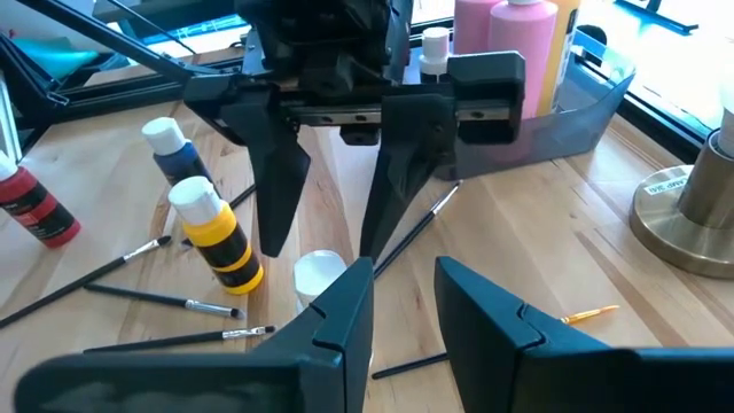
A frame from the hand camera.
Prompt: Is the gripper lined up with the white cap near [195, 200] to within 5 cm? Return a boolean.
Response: false

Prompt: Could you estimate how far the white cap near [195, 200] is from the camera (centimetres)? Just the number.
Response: 23.1

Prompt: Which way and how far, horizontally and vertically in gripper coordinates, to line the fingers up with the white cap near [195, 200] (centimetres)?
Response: left by 12.2 / down by 2.1

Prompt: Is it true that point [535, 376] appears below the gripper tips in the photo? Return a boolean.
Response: true

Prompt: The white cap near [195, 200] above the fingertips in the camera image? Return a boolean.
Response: true

